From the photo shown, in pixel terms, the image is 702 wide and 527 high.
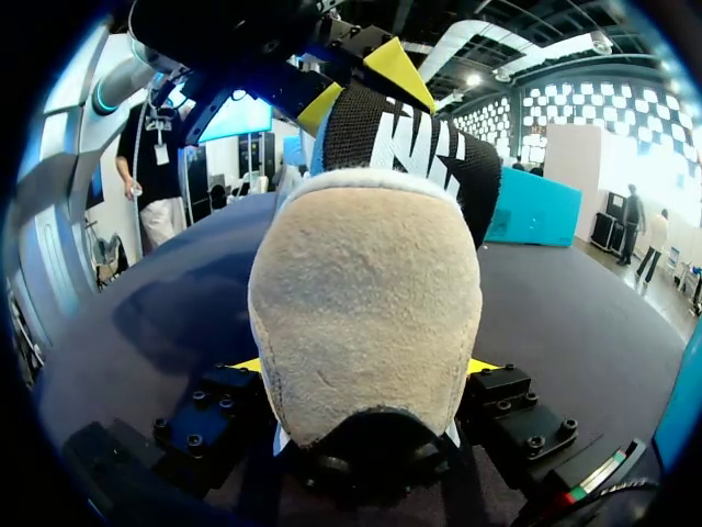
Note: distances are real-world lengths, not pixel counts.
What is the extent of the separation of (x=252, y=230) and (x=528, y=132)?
6.993m

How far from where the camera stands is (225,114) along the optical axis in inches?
51.67

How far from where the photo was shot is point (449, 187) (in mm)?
64

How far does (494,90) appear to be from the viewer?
4.377m

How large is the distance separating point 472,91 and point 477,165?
7.617 meters

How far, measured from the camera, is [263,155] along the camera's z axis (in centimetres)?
409.2

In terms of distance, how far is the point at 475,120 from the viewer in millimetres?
5327

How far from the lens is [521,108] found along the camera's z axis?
408.4cm

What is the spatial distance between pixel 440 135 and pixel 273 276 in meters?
0.064

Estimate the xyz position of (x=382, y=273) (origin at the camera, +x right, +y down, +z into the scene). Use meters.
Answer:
(0.004, 0.001, 0.051)

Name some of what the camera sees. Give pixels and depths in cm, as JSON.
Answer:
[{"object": "black tongue", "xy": [412, 147], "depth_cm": 5.8}, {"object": "shoe", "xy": [366, 320], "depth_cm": 5.2}]

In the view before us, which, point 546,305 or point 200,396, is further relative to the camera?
point 546,305

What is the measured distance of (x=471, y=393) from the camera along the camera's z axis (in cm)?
7.2

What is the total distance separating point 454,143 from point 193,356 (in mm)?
207

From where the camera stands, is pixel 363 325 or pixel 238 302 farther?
pixel 238 302

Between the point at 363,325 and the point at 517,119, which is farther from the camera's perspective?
the point at 517,119

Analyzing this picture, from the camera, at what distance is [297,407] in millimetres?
54

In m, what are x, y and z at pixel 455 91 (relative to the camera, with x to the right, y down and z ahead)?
(2.647, -5.278, 4.954)
